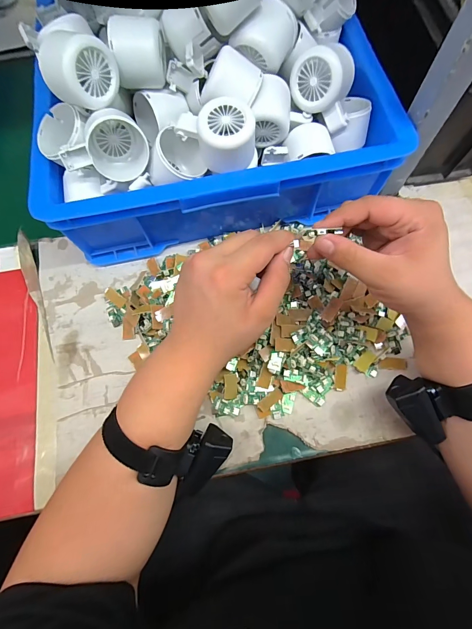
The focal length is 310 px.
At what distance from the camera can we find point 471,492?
0.320 metres

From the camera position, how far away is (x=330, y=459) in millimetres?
505

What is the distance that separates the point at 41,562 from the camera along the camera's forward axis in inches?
10.77

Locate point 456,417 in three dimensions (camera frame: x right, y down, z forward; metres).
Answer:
(0.215, 0.101, 0.305)

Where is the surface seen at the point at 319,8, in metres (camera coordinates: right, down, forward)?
(0.097, -0.356, 0.365)

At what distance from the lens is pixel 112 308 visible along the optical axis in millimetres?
412

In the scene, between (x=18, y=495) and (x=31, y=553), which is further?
(x=18, y=495)

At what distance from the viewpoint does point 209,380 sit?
279 mm

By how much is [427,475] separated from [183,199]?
475 millimetres

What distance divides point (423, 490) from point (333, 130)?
1.548 feet

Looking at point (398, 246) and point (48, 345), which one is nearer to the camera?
point (398, 246)

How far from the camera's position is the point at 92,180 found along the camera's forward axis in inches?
13.45

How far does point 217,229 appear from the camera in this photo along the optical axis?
44.6cm

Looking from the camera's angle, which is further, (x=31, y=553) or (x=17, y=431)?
(x=17, y=431)

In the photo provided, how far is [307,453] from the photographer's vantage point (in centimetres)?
35.3

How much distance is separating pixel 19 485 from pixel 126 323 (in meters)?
0.215

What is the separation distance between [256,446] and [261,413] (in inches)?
1.44

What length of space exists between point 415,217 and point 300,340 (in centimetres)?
17.4

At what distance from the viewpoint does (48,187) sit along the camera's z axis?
334 mm

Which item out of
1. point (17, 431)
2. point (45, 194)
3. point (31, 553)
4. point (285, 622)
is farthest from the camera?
point (17, 431)

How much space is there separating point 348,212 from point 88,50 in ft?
0.898

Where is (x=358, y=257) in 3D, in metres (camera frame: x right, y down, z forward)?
(0.101, -0.047, 0.256)

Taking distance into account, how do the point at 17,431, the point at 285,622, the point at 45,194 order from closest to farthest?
the point at 285,622, the point at 45,194, the point at 17,431
